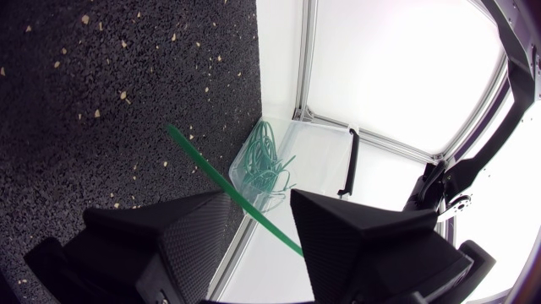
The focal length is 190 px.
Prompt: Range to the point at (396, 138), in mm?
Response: around 699 mm

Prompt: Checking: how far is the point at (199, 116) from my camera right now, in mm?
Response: around 185 mm

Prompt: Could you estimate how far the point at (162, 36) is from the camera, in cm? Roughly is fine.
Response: around 11 cm

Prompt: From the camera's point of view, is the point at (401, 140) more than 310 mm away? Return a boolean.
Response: true

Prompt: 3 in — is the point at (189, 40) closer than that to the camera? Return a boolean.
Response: false

